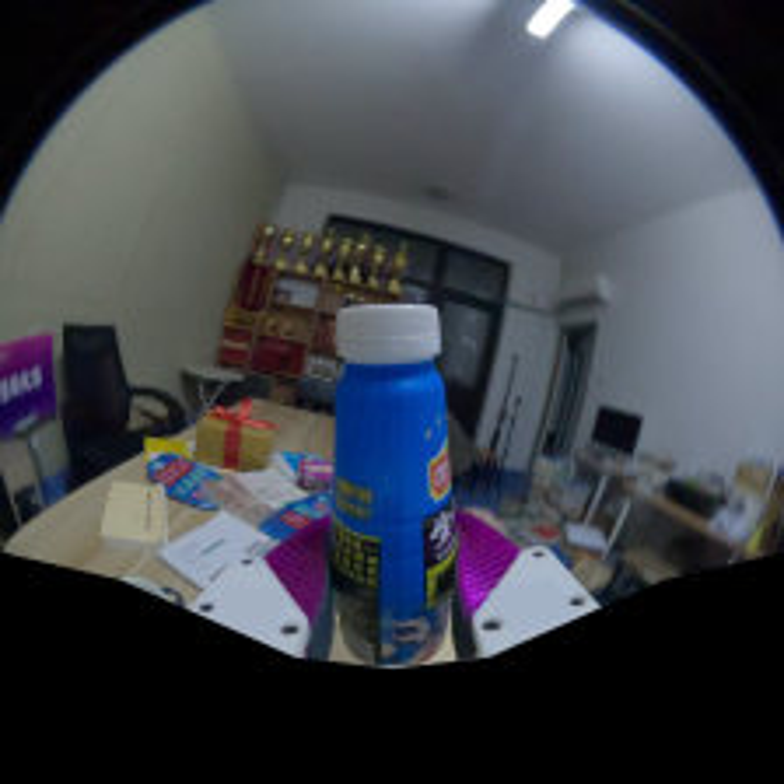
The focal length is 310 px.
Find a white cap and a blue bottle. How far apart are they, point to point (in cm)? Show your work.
White cap: at (386, 337), depth ≈ 8.6 cm
Blue bottle: at (390, 474), depth ≈ 8.6 cm
Difference in the image plane ≈ 3.9 cm
Depth difference = 8.6 − 8.6 = 0.0 cm
Straight-line distance = √(difference in the image plane² + depth difference²) = √(3.9² + 0.0²) = 3.9 cm
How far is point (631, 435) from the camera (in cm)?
179.9
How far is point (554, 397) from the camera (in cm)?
337.8
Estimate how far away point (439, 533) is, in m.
0.09
